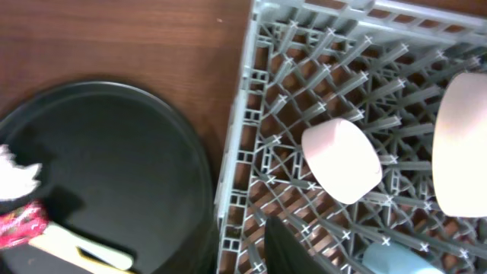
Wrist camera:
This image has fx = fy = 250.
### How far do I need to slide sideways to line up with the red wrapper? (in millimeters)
Left by 307 mm.

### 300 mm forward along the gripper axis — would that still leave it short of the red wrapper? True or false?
False.

